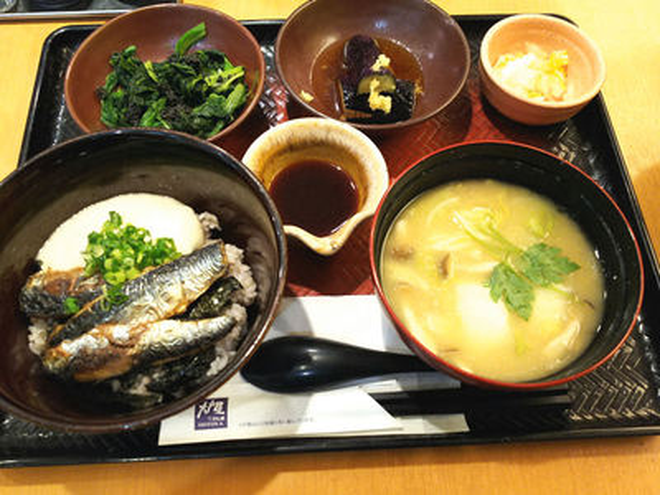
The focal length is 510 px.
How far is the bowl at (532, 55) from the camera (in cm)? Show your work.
Edges: (479, 69), (605, 69)
Real size ≈ 8.9 cm
Apparent size = 605 − 479 = 126 px
Distance = focal length × real size / apparent size = 510 × 8.9 / 126 = 36.0 cm
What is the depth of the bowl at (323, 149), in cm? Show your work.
Edges: (268, 128), (362, 223)
Real size ≈ 8.3 cm
Apparent size = √((362 − 268)² + (223 − 128)²) = 134 px
Distance = focal length × real size / apparent size = 510 × 8.3 / 134 = 31.6 cm
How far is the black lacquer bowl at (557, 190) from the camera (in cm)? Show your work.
Edges: (370, 264), (643, 264)
Real size ≈ 15.4 cm
Apparent size = 643 − 370 = 273 px
Distance = focal length × real size / apparent size = 510 × 15.4 / 273 = 28.8 cm
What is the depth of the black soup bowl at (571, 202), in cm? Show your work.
Edges: (370, 265), (642, 265)
Real size ≈ 15.4 cm
Apparent size = 642 − 370 = 272 px
Distance = focal length × real size / apparent size = 510 × 15.4 / 272 = 28.9 cm
